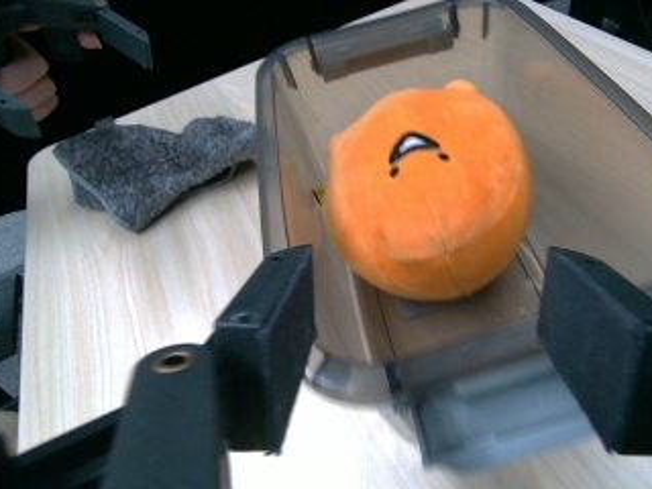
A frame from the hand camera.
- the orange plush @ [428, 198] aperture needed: 11.1 centimeters
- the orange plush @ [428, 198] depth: 21.0 centimeters
